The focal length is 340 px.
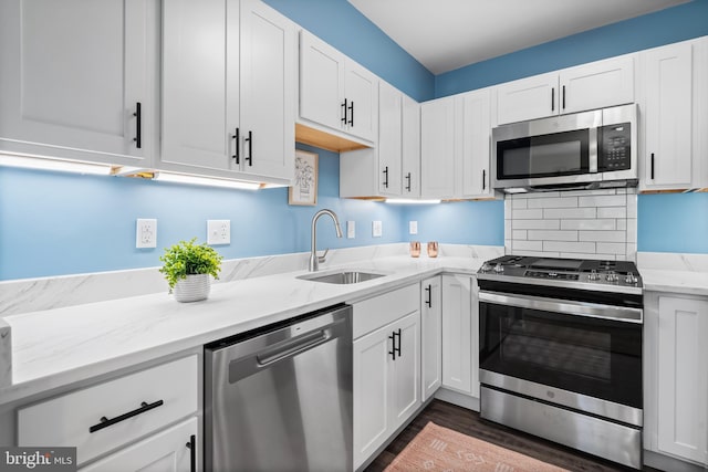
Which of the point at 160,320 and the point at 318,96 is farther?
the point at 318,96

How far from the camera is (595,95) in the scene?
217 centimetres

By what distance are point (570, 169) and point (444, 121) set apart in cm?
98

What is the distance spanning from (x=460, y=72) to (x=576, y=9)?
3.39ft

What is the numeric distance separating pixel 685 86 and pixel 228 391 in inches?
108

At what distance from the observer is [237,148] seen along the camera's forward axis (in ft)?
4.72

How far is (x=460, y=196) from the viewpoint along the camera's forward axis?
2.66 meters

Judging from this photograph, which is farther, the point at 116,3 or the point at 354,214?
the point at 354,214

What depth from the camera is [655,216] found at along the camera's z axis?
2.25 meters

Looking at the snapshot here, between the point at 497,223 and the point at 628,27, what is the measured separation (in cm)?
167

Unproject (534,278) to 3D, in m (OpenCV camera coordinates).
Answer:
(1.02, 0.24, 1.95)

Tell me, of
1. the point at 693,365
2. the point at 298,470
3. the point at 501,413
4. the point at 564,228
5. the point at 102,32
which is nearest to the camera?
the point at 102,32

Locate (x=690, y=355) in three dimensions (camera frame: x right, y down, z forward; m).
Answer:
(1.64, 0.58, 1.68)

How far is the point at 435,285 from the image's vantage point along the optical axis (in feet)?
7.60

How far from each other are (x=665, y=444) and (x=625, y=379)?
37 centimetres

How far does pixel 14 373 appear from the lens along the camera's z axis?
70 cm

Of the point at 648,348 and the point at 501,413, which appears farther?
the point at 501,413

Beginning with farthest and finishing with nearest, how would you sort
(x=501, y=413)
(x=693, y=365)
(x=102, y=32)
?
(x=501, y=413), (x=693, y=365), (x=102, y=32)

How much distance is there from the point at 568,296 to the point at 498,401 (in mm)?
790

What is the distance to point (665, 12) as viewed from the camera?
2371 mm

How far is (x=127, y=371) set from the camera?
0.84 m

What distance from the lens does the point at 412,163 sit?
8.99ft

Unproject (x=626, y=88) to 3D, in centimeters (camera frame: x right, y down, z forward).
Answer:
(165, -89, 208)
